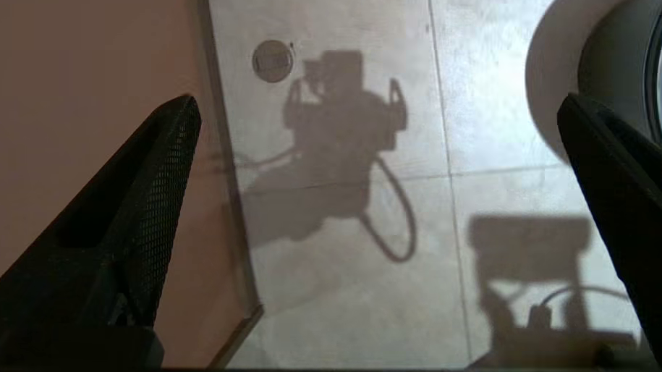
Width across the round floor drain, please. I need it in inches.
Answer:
Maybe 2.3 inches.
